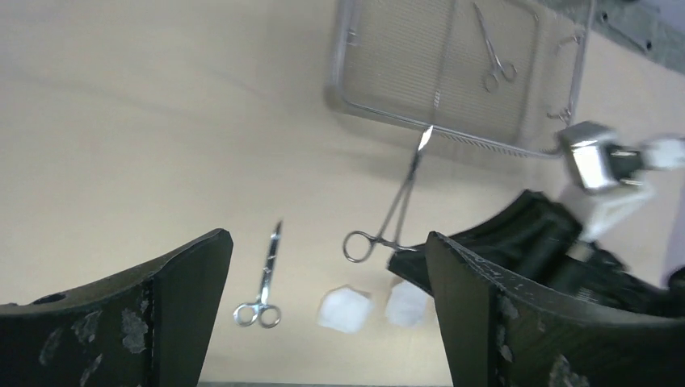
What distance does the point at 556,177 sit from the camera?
570mm

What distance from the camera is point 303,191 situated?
0.43 m

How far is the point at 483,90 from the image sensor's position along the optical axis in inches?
20.04

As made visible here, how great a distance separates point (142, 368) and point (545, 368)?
3.48 inches

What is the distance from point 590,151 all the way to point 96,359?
258 mm

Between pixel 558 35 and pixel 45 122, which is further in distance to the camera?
pixel 558 35

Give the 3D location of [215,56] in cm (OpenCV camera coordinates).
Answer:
(-14.1, -15.5, 38.6)

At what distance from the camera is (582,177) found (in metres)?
0.22

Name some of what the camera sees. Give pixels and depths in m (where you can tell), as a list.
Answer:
- tray [388, 56]: 0.456 m
- ring-handled clamp [414, 165]

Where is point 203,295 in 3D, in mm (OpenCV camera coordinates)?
(-47, 34, 119)

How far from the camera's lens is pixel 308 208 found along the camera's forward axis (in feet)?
1.43

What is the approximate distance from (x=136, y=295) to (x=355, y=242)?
389 mm

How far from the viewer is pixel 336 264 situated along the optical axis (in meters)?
0.46

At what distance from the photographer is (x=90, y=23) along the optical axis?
0.35 metres

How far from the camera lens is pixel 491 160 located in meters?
0.52

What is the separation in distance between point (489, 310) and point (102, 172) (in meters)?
0.40

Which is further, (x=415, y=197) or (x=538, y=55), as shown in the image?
(x=538, y=55)
